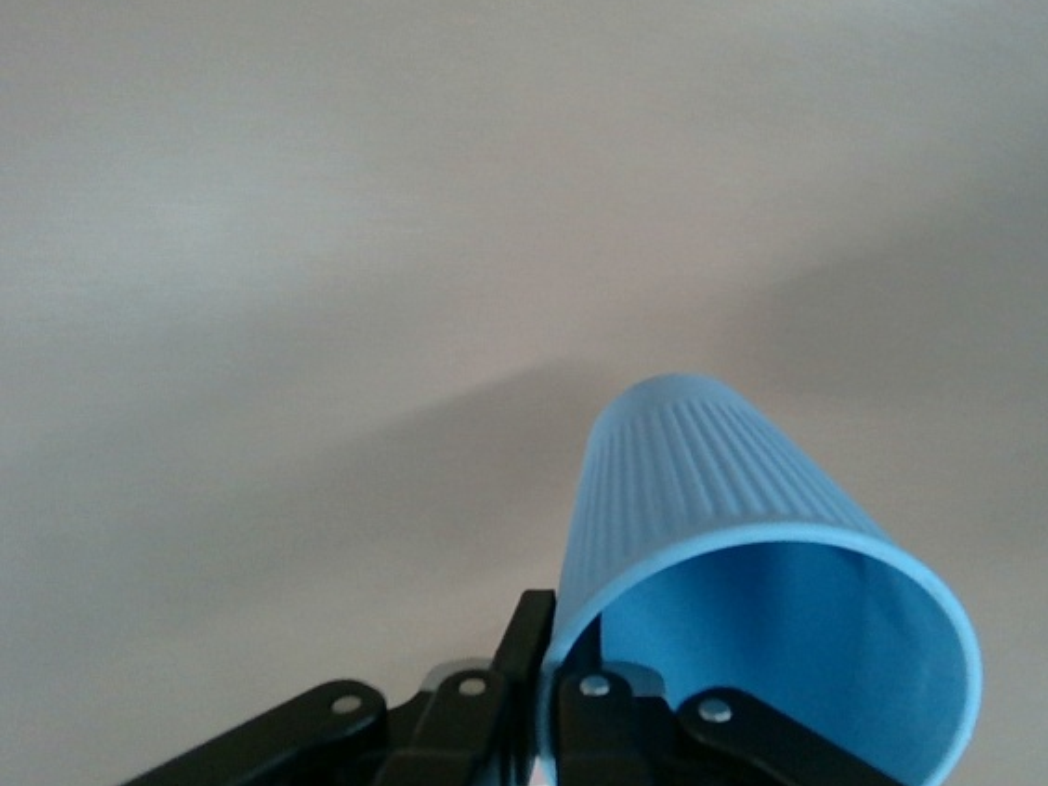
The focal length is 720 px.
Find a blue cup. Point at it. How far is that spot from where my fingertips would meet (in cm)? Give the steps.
Where the fingertips would meet: at (555, 661), depth ≈ 16.4 cm
Blue cup: at (733, 571), depth ≈ 22.7 cm
Forward = object depth - fingertip depth = 22.7 - 16.4 = 6.3 cm
Right of the fingertips ≈ 5.2 cm
Down from the fingertips ≈ -0.5 cm
Total distance = √(forward² + right² + down²) = √(6.3² + 5.2² + (-0.5)²) = 8.2 cm
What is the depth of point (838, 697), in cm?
16.8
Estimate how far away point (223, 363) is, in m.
0.311
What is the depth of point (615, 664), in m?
0.145
